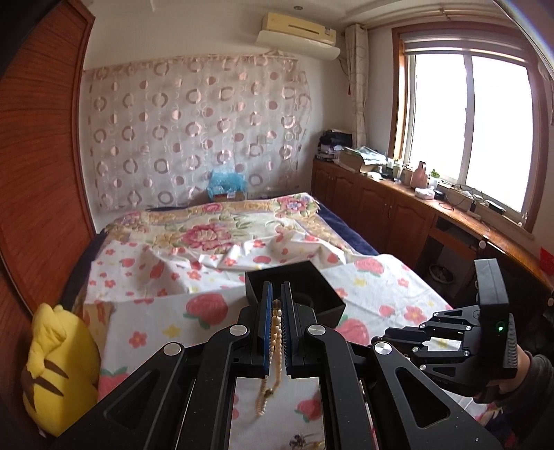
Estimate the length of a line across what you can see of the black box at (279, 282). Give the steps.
True size ~ 17.2 cm
Opposite edges: (245, 272), (342, 300)
Size in pixels = sqrt((342 - 245)**2 + (300 - 272)**2) = 101 px
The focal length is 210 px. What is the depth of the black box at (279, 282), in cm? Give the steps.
Distance from the camera = focal length * true size / size in pixels = 210 * 17.2 / 101 = 35.8 cm
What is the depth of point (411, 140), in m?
1.652
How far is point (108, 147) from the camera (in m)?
1.418
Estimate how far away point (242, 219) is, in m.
1.309
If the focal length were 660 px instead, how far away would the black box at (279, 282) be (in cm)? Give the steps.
Distance from the camera = focal length * true size / size in pixels = 660 * 17.2 / 101 = 112.4 cm
